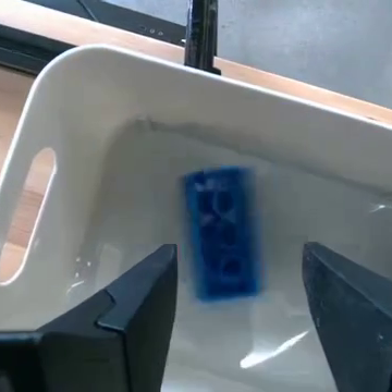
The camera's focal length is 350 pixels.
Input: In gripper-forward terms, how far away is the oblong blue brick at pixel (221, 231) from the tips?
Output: Approx. 8.1 cm.
